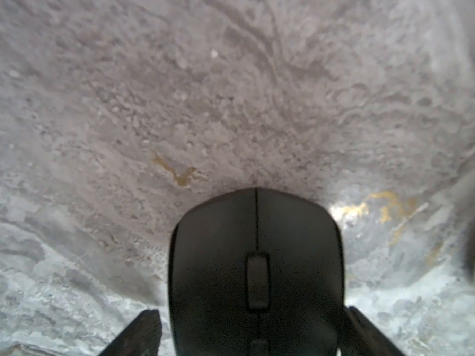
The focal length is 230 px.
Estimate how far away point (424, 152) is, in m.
0.073
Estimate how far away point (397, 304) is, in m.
0.104
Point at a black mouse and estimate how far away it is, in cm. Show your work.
Location: (265, 312)
Opposite edges: (168, 287), (343, 287)
Size in the image = 343 - 168 = 175 px
Actual size ≈ 5.8 cm
Depth = focal length * actual size / size in the image = 230 * 5.8 / 175 = 7.6 cm
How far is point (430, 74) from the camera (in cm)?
6.4
